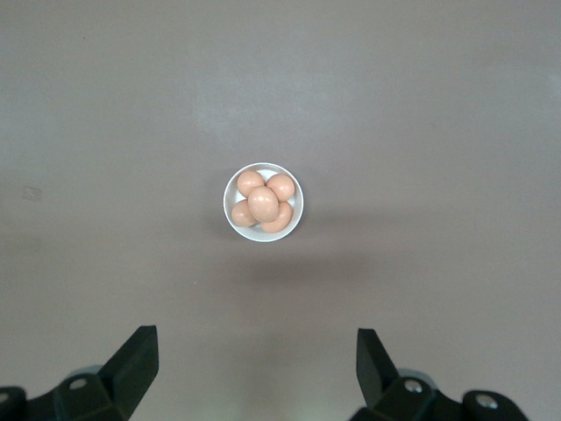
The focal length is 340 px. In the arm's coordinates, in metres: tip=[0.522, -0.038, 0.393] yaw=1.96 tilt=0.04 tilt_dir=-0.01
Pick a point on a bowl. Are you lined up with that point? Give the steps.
Bowl: at (230, 197)
Where the gripper would land: (276, 217)
Offset right in the picture ≈ -0.071 m
Offset up in the picture ≈ 0.027 m
Picture right, in the arm's axes = (cos(yaw), sin(yaw)) = (cos(1.96), sin(1.96)) = (-0.379, 0.925)
Picture up, in the arm's axes = (-sin(yaw), cos(yaw)) = (-0.925, -0.379)
Move = offset right × picture right + offset up × picture up = -0.071 × (-0.379, 0.925) + 0.027 × (-0.925, -0.379) = (0.002, -0.076) m
Goal = tip + move = (0.522, -0.038) + (0.002, -0.076) = (0.524, -0.114) m
Length of the move = √(0.002² + (-0.076)²) = 0.076 m
Lined up (within 0.02 m)? 0.076 ≥ 0.02, so no
